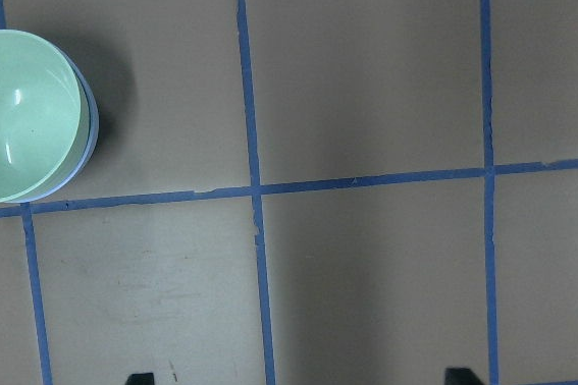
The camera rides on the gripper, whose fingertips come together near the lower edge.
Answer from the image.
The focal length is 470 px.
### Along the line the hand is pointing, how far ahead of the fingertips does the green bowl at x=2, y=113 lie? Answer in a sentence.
The along-axis distance from the fingertips to the green bowl at x=2, y=113 works out to 32.3 centimeters.

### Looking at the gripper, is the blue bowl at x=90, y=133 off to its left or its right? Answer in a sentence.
With respect to the fingers, the blue bowl at x=90, y=133 is located on the left.

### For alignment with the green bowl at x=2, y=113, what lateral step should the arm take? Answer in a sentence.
The horizontal offset in the image from the tool tip to the green bowl at x=2, y=113 is 26.9 centimeters left.

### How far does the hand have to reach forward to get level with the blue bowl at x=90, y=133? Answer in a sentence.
Along where the gripper points, the separation between its tips and the blue bowl at x=90, y=133 is 27.8 centimeters.

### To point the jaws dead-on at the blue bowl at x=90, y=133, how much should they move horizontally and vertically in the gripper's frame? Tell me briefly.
Move 16.6 centimeters left and 9.9 centimeters up.

